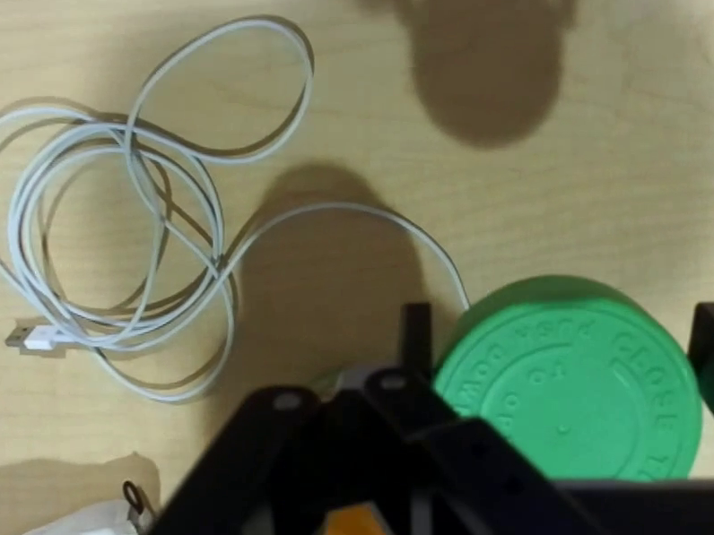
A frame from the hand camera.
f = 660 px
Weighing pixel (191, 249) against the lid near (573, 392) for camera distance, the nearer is the lid near (573, 392).
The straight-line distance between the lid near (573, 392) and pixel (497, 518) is 73 mm.
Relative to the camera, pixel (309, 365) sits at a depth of 361 mm.
